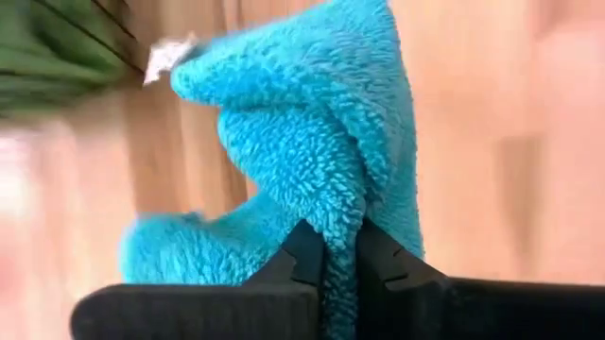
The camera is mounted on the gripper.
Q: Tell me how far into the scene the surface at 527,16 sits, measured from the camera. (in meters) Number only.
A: 0.202
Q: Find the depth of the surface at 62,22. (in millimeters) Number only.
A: 188
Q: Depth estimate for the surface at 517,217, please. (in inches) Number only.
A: 8.4
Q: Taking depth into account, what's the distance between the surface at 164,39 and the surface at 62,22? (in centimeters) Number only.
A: 5.8
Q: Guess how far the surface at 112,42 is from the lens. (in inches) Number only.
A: 8.4
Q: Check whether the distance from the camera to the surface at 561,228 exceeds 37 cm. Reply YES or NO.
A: NO
